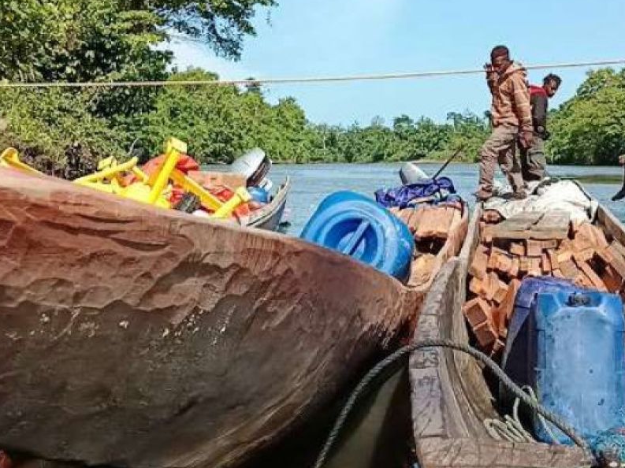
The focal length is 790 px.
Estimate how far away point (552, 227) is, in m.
5.723
